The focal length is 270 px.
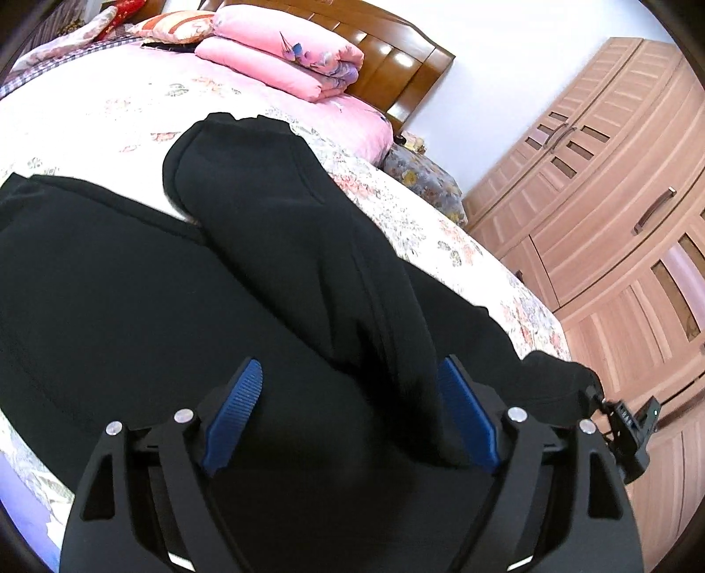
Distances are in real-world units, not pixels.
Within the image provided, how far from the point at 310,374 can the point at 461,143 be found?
172.4 centimetres

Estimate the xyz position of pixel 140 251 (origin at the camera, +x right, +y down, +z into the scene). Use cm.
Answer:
(-15.0, -2.8, 14.8)

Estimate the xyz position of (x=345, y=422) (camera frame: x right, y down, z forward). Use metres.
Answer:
(-0.004, 0.084, 0.160)

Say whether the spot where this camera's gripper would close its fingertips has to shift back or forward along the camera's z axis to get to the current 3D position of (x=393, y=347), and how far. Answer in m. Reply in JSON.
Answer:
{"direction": "forward", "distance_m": 0.029}

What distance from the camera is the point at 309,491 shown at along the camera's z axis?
12.5cm

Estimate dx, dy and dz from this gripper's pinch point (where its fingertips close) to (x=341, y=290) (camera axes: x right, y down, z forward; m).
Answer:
(-0.007, -0.035, 0.042)

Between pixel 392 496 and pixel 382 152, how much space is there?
119.3 centimetres

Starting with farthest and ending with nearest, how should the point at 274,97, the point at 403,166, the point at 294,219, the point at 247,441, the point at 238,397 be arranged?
the point at 403,166, the point at 274,97, the point at 294,219, the point at 247,441, the point at 238,397

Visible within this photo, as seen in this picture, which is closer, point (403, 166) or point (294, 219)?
point (294, 219)

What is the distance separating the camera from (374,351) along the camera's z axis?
0.550ft

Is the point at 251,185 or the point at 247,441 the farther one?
the point at 251,185

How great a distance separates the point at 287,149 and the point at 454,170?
1588 mm

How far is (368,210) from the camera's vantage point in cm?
35.0

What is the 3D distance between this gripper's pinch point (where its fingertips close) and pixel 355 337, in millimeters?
41

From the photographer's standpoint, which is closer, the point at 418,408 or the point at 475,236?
the point at 418,408

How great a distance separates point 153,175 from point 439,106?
163.0cm

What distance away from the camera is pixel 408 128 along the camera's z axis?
1448 mm

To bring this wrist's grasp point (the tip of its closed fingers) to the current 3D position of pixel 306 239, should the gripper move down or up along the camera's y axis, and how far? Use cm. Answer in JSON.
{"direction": "up", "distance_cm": 7.0}

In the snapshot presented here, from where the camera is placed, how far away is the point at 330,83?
893mm

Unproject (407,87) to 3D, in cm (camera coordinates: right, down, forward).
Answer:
(30.2, -111.5, 116.5)

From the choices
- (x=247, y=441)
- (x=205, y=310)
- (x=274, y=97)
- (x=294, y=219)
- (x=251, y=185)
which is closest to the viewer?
(x=247, y=441)

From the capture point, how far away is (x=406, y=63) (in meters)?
1.054

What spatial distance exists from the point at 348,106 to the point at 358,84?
1.050 feet

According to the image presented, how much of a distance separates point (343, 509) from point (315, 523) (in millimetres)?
20

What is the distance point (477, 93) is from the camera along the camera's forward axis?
1.157 meters

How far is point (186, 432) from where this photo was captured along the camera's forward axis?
6.5cm

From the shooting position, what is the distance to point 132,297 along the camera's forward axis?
131 millimetres
